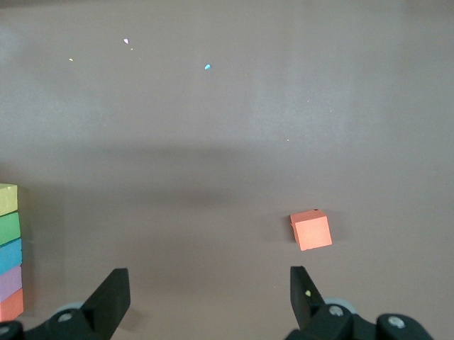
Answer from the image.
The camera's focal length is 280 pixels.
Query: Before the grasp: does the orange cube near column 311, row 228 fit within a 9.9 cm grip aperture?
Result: yes
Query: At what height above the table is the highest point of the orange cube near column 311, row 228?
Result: 5.9 cm
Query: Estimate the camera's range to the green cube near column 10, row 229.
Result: 60.8 cm
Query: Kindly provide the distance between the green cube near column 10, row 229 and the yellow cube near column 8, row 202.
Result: 6.3 cm
